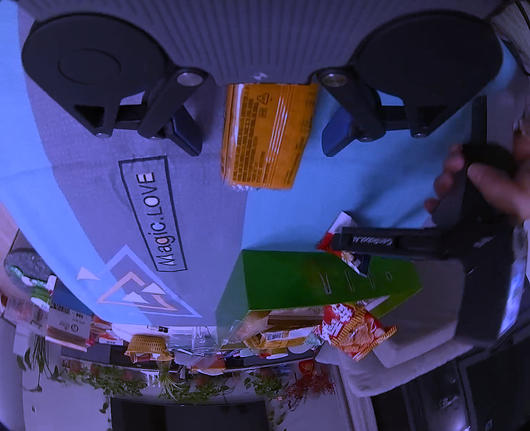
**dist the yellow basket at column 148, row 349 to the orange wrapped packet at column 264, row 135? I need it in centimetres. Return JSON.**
{"result_cm": 93.3}

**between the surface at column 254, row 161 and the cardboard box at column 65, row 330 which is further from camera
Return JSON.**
{"result": "cardboard box at column 65, row 330"}

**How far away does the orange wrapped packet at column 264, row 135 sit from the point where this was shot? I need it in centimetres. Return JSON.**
{"result_cm": 11.3}

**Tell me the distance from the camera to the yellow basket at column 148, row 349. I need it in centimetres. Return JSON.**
{"result_cm": 73.9}

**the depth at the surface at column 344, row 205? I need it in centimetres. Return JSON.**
{"result_cm": 22.6}

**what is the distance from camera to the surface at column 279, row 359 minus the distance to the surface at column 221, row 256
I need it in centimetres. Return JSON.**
{"result_cm": 172.5}

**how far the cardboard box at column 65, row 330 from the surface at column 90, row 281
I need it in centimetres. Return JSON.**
{"result_cm": 41.8}

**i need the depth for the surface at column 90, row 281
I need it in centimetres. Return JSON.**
{"result_cm": 26.5}

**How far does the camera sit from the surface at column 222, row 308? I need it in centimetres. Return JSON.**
{"result_cm": 32.8}

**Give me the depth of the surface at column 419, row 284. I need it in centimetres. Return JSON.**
{"result_cm": 29.5}

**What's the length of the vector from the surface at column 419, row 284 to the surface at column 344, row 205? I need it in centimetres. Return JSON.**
{"result_cm": 20.1}

